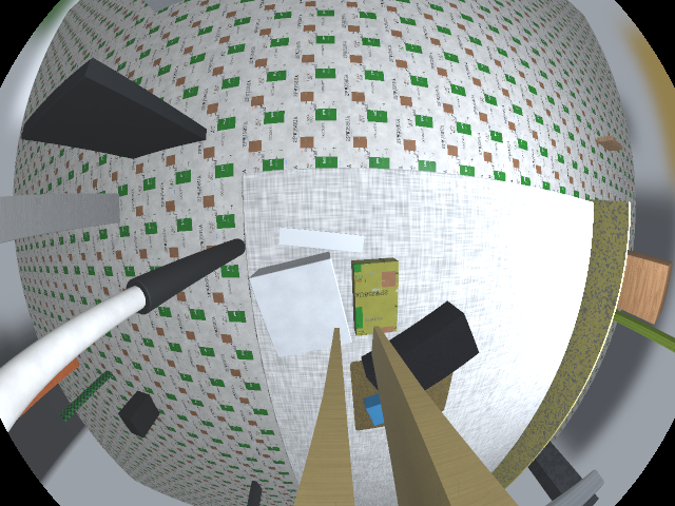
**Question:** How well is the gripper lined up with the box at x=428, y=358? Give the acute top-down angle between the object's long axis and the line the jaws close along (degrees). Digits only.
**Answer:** 32

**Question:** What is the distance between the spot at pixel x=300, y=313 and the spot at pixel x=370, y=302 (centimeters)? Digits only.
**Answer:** 13

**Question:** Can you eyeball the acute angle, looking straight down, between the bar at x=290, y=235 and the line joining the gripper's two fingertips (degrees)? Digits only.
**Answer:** 7

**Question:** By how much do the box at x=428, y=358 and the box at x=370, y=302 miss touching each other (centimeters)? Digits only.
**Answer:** 3

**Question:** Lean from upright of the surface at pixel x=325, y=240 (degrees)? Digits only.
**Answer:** 90

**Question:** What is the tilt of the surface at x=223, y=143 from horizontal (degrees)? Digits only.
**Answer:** 0

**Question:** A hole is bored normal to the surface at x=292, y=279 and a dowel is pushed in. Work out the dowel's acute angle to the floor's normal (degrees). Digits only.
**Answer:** 0

